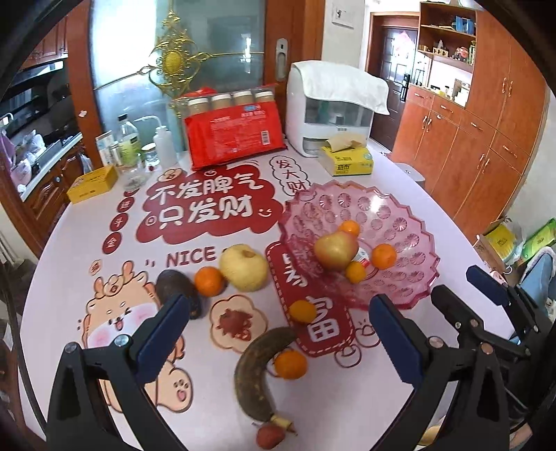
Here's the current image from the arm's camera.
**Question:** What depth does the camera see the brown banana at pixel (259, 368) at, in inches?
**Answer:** 8.4

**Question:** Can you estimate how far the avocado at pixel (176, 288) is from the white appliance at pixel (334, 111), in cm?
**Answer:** 58.0

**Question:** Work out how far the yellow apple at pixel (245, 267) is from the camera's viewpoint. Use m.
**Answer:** 0.276

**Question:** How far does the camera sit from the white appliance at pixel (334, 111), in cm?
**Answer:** 51.9

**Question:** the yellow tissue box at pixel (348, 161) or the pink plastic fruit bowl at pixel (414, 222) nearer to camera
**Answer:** pink plastic fruit bowl

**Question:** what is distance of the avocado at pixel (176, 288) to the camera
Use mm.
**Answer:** 255

